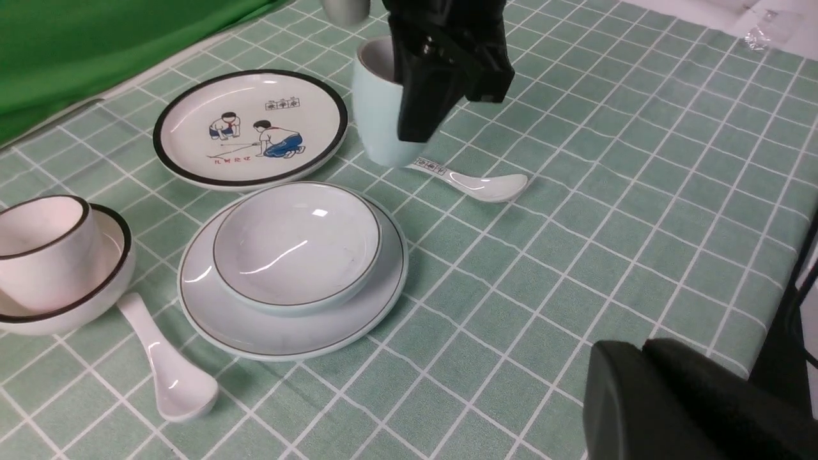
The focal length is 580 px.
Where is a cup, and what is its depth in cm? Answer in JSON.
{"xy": [376, 90], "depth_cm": 34.4}
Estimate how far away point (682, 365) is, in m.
0.10
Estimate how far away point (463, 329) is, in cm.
44.4
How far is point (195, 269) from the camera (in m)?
0.46
